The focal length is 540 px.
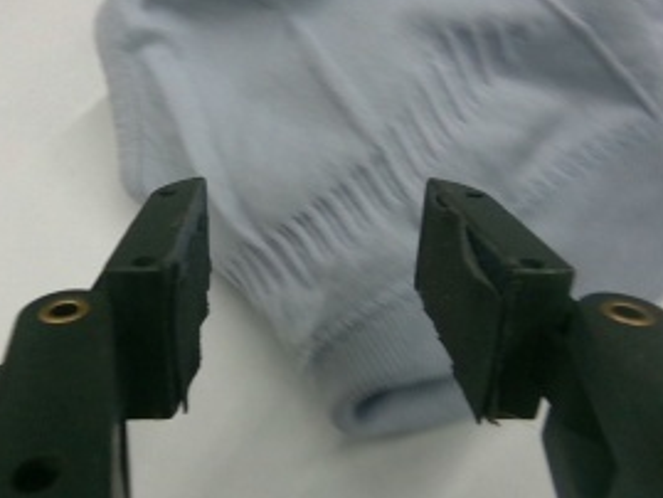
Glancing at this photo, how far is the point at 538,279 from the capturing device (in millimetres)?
78

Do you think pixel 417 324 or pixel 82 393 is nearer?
pixel 82 393

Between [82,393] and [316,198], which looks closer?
[82,393]

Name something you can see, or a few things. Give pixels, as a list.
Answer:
- pale blue garment (444, 119)

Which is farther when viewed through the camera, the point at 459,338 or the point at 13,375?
the point at 459,338

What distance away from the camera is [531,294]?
0.256ft

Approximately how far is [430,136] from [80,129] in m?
0.15

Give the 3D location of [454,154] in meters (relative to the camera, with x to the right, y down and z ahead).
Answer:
(0.037, -0.029, 0.169)

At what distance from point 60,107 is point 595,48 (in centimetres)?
21.8

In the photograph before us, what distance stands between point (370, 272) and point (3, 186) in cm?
16.4

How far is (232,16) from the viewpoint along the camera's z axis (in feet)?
0.57

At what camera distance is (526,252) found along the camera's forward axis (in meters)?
0.08

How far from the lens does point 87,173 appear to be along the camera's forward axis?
211 millimetres

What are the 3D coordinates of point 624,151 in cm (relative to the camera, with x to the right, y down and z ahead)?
(9.1, -3.1, 17.6)

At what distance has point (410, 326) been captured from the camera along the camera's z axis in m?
0.13

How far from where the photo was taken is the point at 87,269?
0.18m

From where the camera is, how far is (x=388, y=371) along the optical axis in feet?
0.41

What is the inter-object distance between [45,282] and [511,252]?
16.3cm
